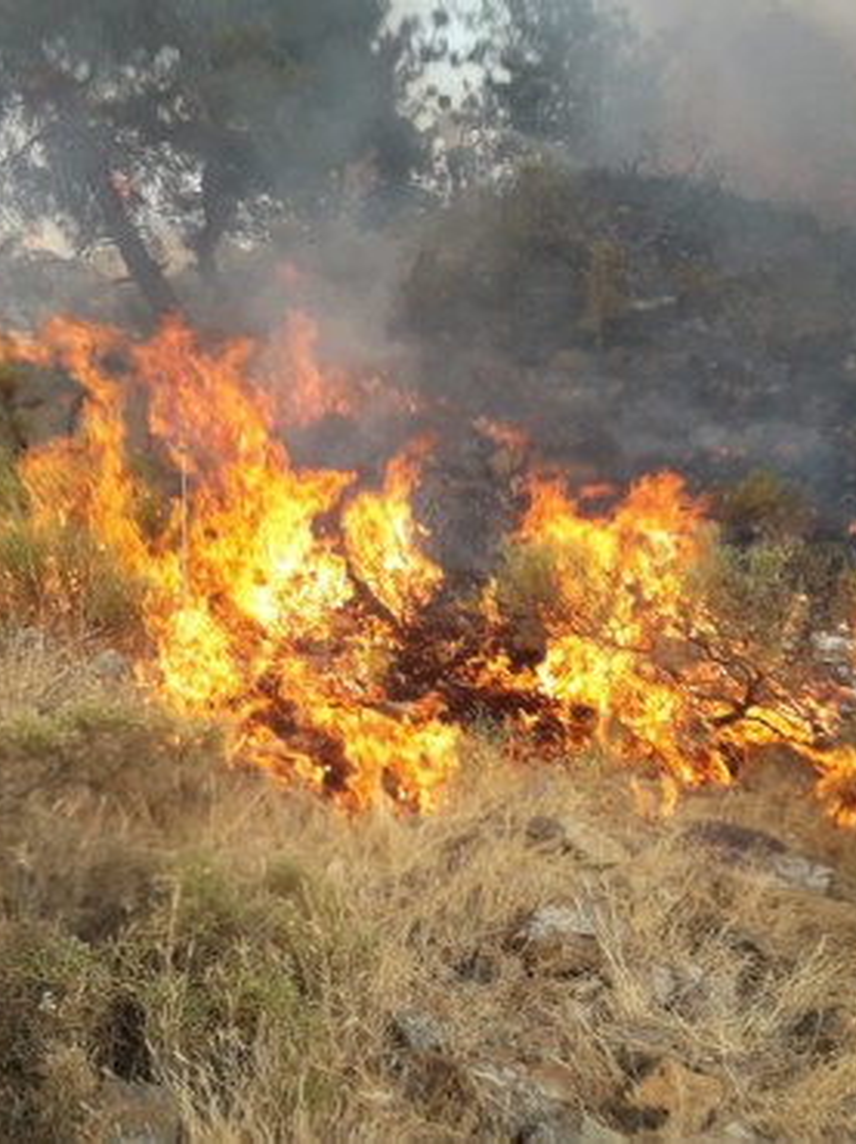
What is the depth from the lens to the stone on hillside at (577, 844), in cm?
376.3
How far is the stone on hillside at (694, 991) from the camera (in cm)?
318.2
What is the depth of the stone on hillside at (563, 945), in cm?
328.5
